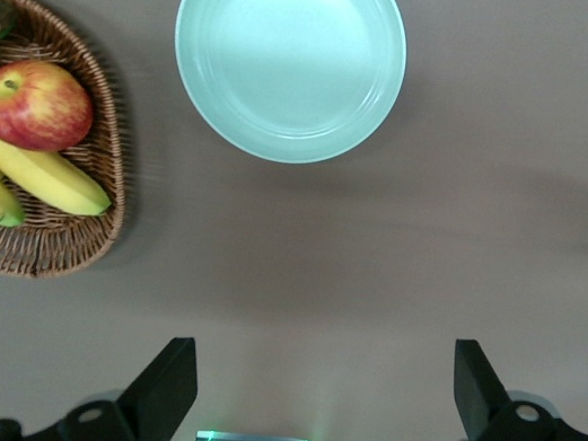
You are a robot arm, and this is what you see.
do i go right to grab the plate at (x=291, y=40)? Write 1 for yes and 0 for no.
0
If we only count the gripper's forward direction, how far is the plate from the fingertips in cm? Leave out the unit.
24.6
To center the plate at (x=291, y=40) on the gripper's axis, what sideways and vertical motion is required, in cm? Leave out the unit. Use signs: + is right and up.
[-4.7, 17.1]
